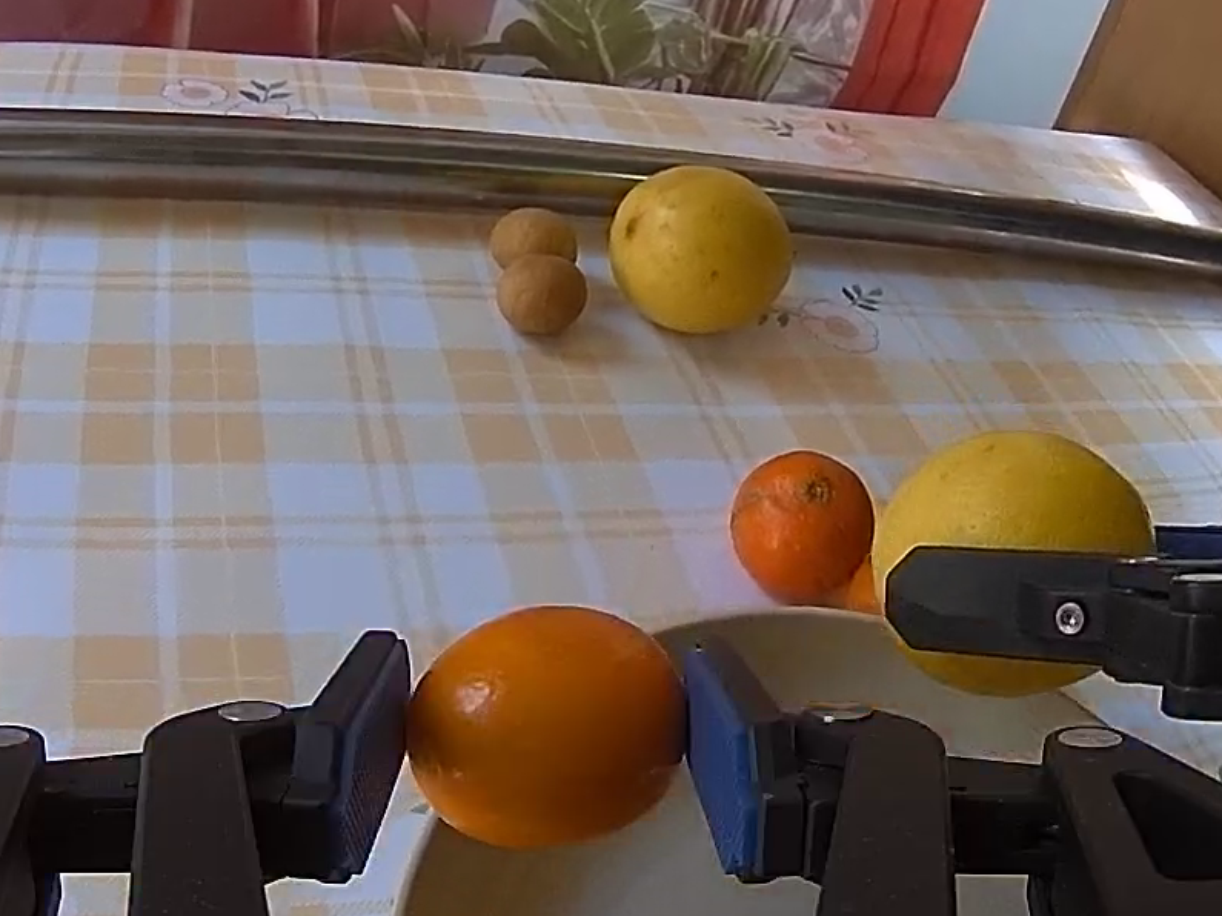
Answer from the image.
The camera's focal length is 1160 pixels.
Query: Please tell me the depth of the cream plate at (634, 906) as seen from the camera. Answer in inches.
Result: 8.5 inches or so.
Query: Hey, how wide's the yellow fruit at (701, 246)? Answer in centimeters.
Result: Just about 5.9 centimeters.
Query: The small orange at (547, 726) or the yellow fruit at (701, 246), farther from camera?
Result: The yellow fruit lies farther out.
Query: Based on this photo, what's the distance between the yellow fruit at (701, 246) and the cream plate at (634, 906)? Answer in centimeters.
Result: 20.2 centimeters or so.
